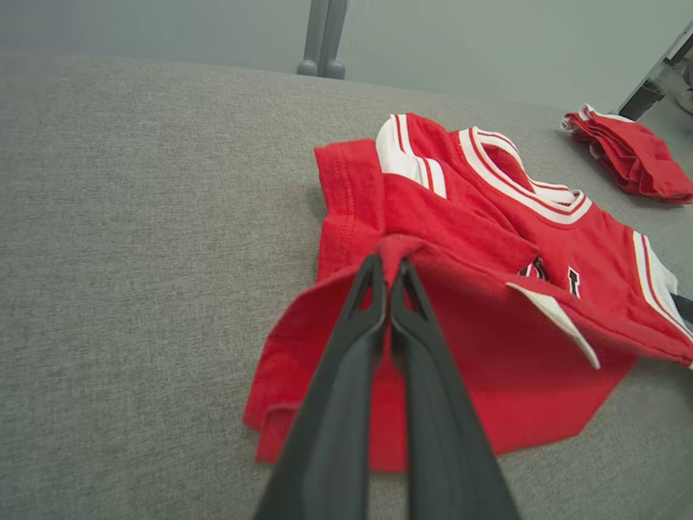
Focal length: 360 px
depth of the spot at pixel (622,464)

0.210 m

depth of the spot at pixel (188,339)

0.179 m

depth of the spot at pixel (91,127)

0.244 m

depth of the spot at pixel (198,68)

0.321 m

